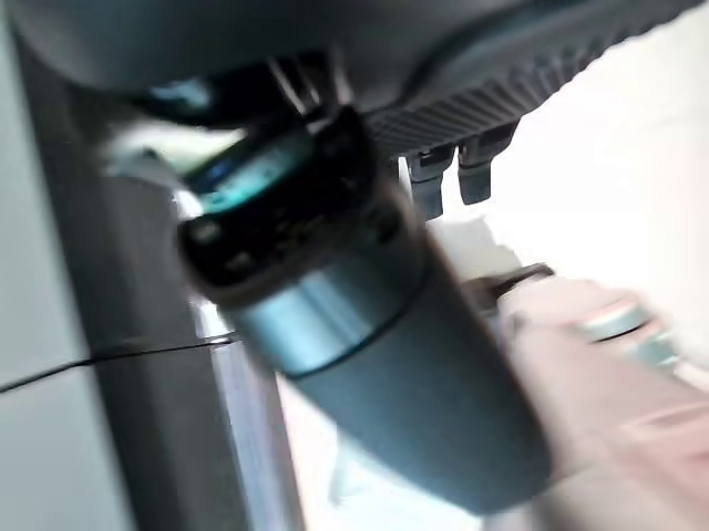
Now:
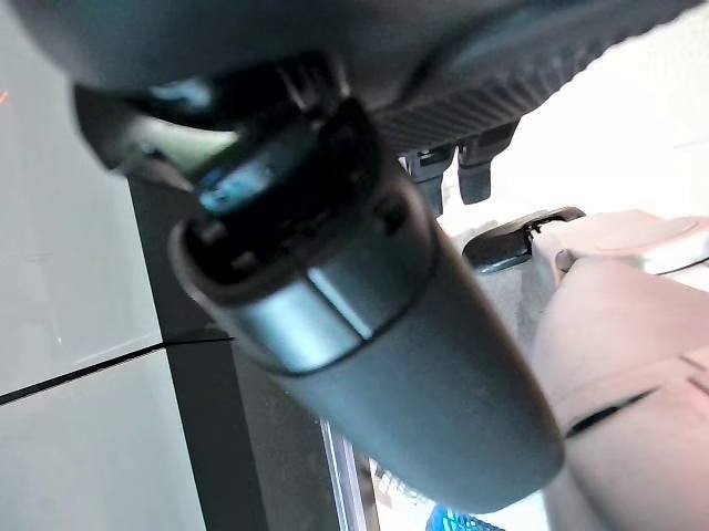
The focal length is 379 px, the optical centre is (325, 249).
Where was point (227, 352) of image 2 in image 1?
hidden
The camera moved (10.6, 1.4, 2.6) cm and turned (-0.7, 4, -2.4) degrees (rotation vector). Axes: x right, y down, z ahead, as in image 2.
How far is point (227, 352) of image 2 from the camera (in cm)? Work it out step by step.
In image 1: hidden, so can't triangulate
Estimated depth ≈ 59.5 cm
